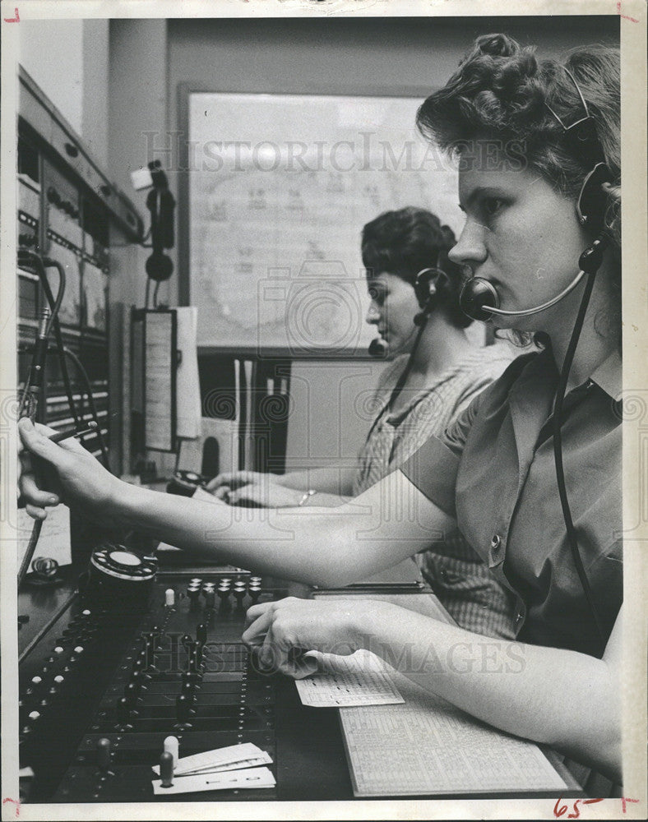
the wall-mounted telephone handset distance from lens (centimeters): 163.3
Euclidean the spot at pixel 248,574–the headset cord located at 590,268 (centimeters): 45.3
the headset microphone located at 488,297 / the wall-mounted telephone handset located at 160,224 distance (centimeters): 76.7
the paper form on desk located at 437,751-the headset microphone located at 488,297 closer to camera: paper form on desk
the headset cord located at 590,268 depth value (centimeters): 96.1
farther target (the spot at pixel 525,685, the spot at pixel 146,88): spot at pixel 146,88
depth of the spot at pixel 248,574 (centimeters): 112.3
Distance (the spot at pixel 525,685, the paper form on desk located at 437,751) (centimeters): 8.7
